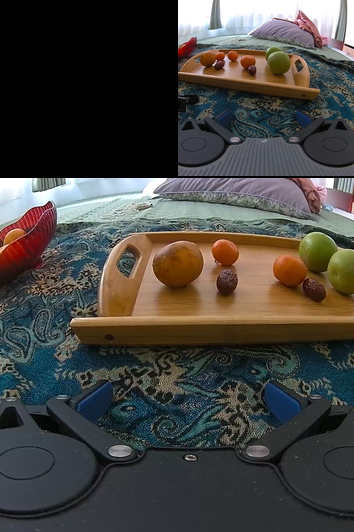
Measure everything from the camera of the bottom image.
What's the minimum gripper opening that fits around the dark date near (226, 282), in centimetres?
2.1 cm
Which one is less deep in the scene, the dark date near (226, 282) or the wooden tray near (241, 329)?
the wooden tray
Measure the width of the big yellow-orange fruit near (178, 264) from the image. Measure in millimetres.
50 mm
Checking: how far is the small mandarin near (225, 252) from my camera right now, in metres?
0.275 m
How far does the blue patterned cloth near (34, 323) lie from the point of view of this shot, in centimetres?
20.5 cm
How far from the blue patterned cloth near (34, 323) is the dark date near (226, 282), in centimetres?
20.1 cm
